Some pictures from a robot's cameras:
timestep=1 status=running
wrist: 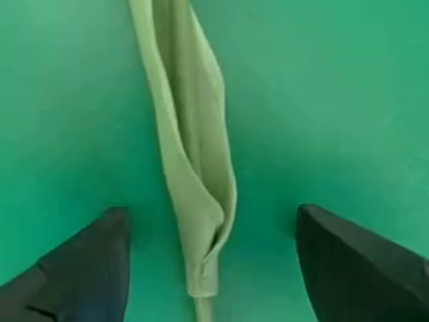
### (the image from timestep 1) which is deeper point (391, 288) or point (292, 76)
point (292, 76)

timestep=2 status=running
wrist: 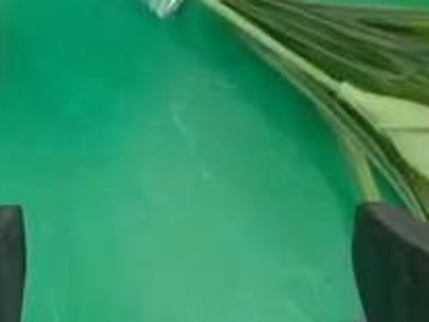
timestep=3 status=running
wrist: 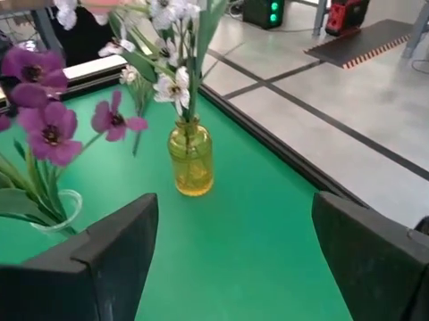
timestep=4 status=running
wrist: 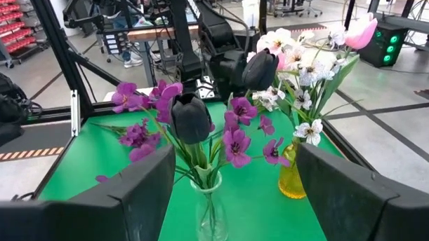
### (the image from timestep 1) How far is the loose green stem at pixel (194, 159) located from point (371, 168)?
about 46 mm

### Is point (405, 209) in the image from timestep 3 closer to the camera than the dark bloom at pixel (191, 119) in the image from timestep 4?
no

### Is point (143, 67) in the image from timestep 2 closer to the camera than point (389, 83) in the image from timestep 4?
yes

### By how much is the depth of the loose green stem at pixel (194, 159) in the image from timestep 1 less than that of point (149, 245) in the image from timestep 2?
167 mm

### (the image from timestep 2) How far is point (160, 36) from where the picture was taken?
about 303 mm

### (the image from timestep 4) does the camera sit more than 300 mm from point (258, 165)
yes

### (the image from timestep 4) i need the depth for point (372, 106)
about 2517 mm

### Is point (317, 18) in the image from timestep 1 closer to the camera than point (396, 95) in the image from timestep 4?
yes

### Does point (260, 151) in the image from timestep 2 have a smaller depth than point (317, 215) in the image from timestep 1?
no

